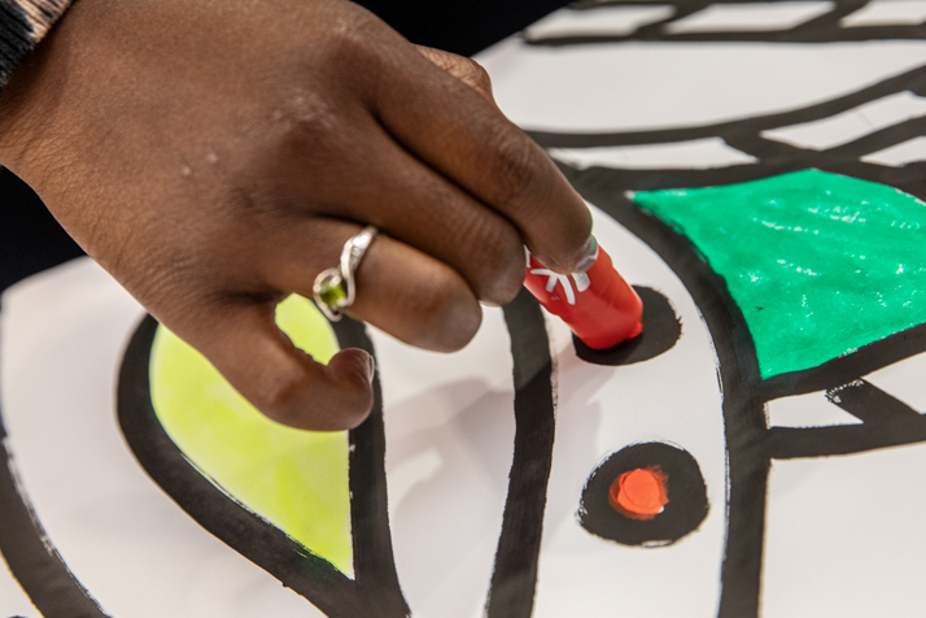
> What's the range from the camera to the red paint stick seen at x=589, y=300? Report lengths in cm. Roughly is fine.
30 cm
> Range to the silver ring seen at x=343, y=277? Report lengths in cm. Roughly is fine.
25 cm
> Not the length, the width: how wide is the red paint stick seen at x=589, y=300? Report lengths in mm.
20 mm
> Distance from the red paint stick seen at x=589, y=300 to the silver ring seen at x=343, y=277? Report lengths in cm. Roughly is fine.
8 cm
